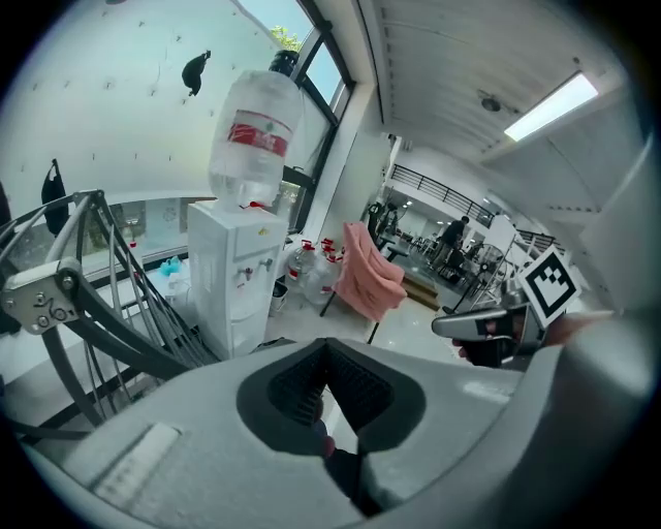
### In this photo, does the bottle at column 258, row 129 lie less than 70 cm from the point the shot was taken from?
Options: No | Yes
Yes

